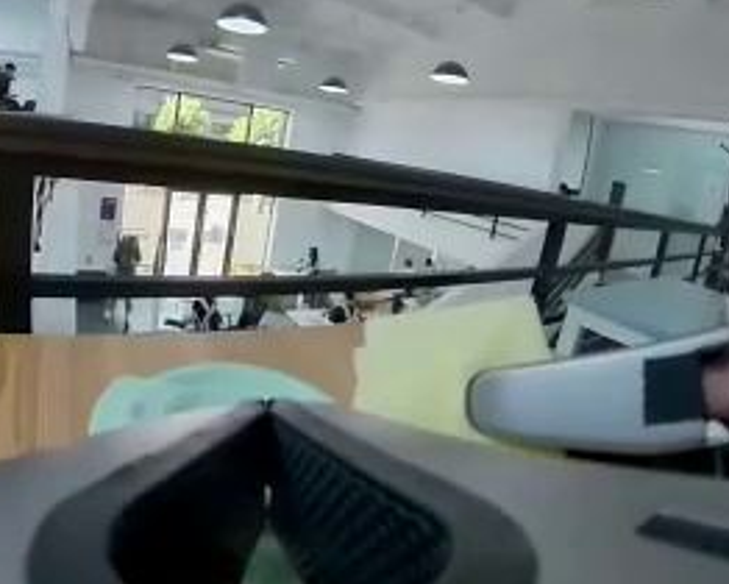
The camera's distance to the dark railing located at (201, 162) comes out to 1.7 feet.
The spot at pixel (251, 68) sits 19.5 feet from the camera.
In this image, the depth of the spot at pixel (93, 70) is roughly 15.7 feet.
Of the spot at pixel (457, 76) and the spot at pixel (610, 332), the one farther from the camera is the spot at pixel (457, 76).
